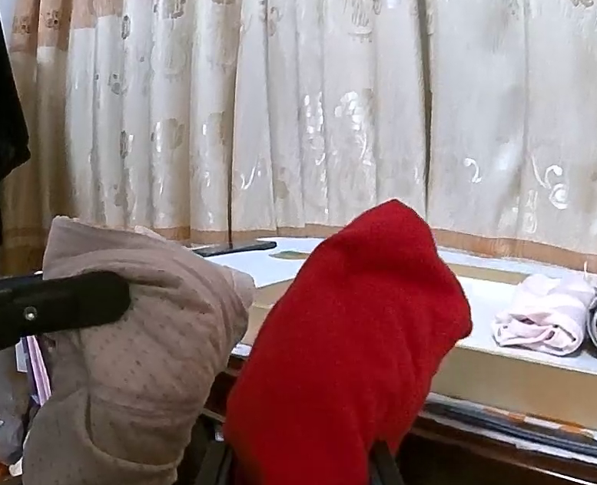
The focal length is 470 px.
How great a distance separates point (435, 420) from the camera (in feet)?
0.692

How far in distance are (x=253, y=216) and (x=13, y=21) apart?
53.53 inches

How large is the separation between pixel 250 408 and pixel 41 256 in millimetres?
1695

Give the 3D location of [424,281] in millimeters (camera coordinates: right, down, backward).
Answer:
(37, 11, -136)

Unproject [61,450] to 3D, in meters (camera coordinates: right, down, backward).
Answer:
(-0.087, 0.072, -0.143)

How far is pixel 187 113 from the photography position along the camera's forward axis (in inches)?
42.88

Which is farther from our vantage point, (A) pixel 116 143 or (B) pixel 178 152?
(A) pixel 116 143

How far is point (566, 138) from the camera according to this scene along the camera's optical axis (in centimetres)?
63.4

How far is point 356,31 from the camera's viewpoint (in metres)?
0.824

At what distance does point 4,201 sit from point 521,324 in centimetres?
171.8

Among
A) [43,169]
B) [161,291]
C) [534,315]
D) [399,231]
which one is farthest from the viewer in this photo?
[43,169]

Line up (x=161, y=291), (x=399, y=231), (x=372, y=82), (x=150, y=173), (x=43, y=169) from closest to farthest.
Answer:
(x=399, y=231) → (x=161, y=291) → (x=372, y=82) → (x=150, y=173) → (x=43, y=169)

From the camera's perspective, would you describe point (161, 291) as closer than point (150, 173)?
Yes

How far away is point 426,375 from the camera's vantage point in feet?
0.398

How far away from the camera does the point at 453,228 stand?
779 mm

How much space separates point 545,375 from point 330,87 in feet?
2.483

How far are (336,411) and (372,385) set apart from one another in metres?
0.013

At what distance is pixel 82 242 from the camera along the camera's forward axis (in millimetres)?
174

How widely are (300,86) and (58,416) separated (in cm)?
83.9

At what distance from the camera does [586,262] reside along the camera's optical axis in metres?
0.640

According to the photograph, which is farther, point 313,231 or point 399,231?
point 313,231

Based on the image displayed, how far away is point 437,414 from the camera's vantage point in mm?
214

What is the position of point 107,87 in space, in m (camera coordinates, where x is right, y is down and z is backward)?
(-0.554, -0.481, -1.276)
